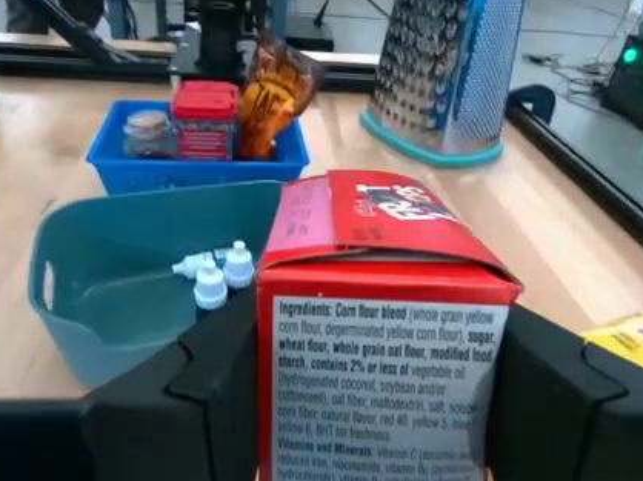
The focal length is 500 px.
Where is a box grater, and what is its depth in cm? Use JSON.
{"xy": [436, 109], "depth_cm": 49.6}
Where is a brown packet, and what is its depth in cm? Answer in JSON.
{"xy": [285, 72], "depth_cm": 38.9}
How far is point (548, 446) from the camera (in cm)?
6.9
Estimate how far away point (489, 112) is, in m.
0.503
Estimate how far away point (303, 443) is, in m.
0.085
